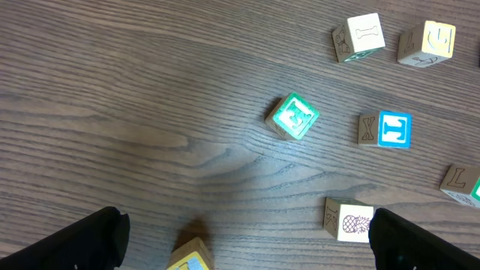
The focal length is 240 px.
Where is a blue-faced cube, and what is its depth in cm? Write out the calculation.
Position in the image: (384, 126)
Edges: (383, 146), (386, 111)
Size in pixels = √((386 - 383)² + (146 - 111)²) = 35 px
True size ≈ 3.1 cm
Depth = focal length · true size / size in pixels = 240 · 3.1 / 35 = 21.3 cm
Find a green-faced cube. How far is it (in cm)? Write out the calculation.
Position in the image: (292, 117)
Edges: (277, 105), (307, 130)
Size in pixels = √((307 - 277)² + (130 - 105)²) = 39 px
True size ≈ 3.3 cm
Depth = focal length · true size / size in pixels = 240 · 3.3 / 39 = 20.3 cm
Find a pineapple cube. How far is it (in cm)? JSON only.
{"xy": [349, 214], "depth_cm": 20.3}
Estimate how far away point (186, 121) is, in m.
0.223
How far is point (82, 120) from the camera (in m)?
0.213
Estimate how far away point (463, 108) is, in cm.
25.3
